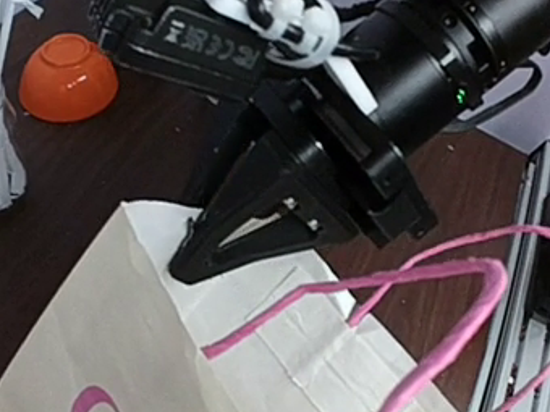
Q: Which would the camera see as farther away: pixel (136,309) or pixel (455,49)?
A: pixel (455,49)
Q: Depth reading at the orange bowl seen at (70,76)? I need it in millimeters. Leave out the unit.
A: 543
Q: depth from camera for pixel (159,134)
I need it in millimeters. Leave out the unit.
A: 577
Q: Say the depth of pixel (233,228). I need it in millimeters. Leave out the unit.
A: 211
Q: Report the depth value at pixel (141,178). I need it in millimeters. Leave out the unit.
A: 535
Q: Let me know whether pixel (371,367) is farther from the camera than 300 millimeters.
A: no
Q: How far away from the viewer does pixel (463,396) sit? I need it in millimeters. Leave out the unit.
A: 450
